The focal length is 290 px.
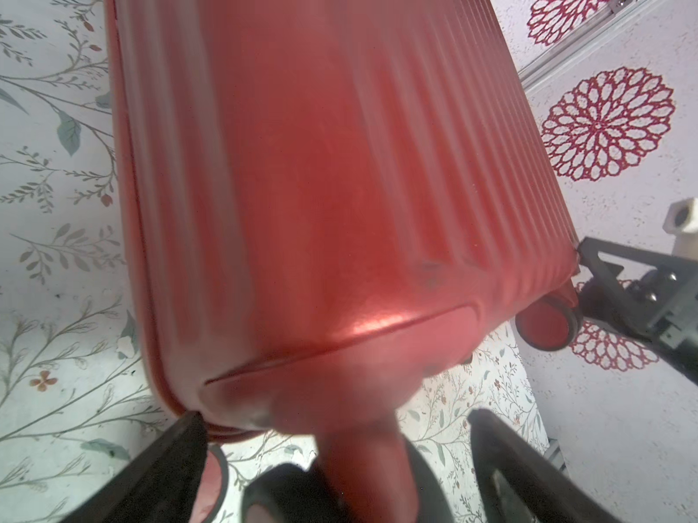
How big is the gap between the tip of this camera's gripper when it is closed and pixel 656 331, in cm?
29.4

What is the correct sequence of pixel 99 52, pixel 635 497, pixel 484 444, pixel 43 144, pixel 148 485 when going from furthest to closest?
1. pixel 635 497
2. pixel 99 52
3. pixel 43 144
4. pixel 484 444
5. pixel 148 485

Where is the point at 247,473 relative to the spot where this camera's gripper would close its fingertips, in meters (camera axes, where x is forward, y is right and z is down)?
(0.148, -0.084, 0.115)

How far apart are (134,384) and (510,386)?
1.968ft

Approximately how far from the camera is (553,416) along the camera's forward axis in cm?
66.4

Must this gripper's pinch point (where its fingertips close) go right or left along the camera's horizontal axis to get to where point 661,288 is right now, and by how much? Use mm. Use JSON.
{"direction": "right", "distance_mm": 261}

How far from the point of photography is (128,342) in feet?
0.734

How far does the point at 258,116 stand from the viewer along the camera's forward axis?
0.269ft

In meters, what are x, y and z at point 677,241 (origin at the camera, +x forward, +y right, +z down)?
(0.276, 0.306, -0.018)

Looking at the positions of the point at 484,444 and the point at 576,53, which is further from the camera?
the point at 576,53

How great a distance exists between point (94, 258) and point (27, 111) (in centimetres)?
12.5

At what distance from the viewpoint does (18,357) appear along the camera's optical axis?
0.613 feet

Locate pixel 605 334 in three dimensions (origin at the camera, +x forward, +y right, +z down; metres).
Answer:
(0.600, 0.520, 0.138)

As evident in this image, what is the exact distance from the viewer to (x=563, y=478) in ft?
0.212

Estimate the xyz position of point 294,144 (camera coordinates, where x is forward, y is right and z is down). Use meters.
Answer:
(0.080, -0.015, -0.030)

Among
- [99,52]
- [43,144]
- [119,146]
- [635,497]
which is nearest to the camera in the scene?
[119,146]

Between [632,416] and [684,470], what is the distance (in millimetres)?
90

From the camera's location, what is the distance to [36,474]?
0.579 feet

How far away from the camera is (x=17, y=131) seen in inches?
8.74

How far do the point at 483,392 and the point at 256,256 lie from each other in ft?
1.745

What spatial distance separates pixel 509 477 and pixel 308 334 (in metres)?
0.062

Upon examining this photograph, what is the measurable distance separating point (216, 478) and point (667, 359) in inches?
15.28

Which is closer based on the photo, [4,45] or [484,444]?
[484,444]

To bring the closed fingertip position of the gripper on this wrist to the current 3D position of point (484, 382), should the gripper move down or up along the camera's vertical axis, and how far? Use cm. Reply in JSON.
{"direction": "down", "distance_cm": 14.6}

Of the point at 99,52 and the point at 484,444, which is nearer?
the point at 484,444

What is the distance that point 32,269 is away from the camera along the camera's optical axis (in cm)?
20.4

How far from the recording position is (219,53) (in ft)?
0.277
